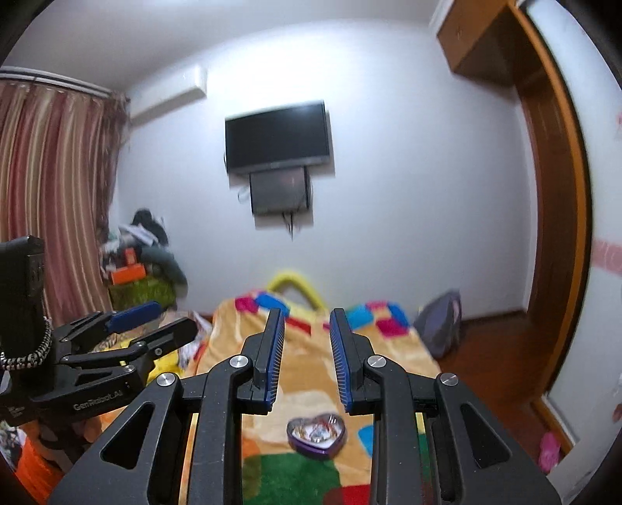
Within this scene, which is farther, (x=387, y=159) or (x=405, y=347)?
(x=387, y=159)

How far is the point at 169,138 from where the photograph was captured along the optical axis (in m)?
1.653

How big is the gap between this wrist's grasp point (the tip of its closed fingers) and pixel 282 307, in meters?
0.853

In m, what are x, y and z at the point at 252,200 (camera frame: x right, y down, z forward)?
(-0.338, -0.382, 1.571)

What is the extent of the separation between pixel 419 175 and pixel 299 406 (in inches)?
61.01

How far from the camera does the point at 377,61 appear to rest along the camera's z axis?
1297mm

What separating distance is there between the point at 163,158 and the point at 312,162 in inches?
51.10

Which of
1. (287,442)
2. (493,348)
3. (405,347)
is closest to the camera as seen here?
(287,442)

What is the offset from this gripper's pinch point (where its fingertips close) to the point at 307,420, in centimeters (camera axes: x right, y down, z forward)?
(0.8, 26.3, 23.5)

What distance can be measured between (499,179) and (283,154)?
1655mm

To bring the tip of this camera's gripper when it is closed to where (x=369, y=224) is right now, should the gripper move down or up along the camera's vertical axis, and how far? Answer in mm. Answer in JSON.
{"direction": "up", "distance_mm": 251}

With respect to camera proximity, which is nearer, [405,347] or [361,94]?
[405,347]

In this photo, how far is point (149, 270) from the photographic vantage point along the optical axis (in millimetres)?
1568

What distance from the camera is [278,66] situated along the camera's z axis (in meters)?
1.415

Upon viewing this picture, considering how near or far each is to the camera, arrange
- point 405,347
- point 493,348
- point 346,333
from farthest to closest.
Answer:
point 493,348, point 405,347, point 346,333

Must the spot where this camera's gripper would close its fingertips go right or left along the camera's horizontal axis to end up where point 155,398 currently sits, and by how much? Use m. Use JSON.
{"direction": "left", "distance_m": 0.046}

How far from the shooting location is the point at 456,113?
4.205 feet

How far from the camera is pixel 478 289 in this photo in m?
1.516

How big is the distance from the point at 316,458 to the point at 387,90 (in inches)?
76.43

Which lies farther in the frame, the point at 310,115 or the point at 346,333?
the point at 310,115

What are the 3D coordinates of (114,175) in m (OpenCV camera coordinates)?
(-1.861, -0.801, 1.730)

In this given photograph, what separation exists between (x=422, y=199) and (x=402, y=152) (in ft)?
1.129

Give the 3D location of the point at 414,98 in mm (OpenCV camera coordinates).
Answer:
(811, -1146, 1320)

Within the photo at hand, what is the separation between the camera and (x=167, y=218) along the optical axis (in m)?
1.782

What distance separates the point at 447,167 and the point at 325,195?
2.991 ft

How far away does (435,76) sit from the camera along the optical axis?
1.241 m

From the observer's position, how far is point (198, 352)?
2.524 feet
